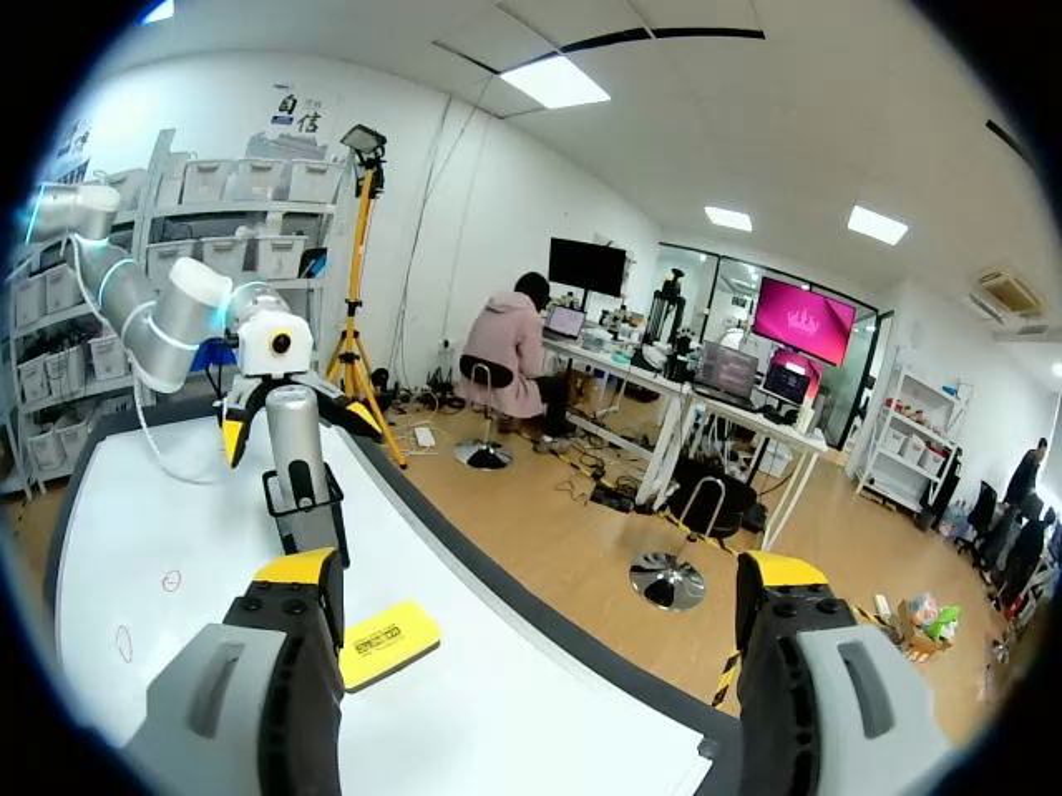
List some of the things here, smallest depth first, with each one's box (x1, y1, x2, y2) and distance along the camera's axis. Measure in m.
1. silver cylinder: [266, 385, 329, 511], 0.246 m
2. white storage bin: [289, 159, 342, 204], 1.286 m
3. white storage bin: [257, 235, 305, 280], 1.312 m
4. pink monitor screen: [752, 279, 856, 365], 1.463 m
5. yellow tripod: [327, 163, 407, 469], 1.679 m
6. laptop: [694, 342, 758, 411], 1.728 m
7. laptop: [543, 305, 586, 340], 2.238 m
8. black monitor: [549, 237, 626, 297], 2.352 m

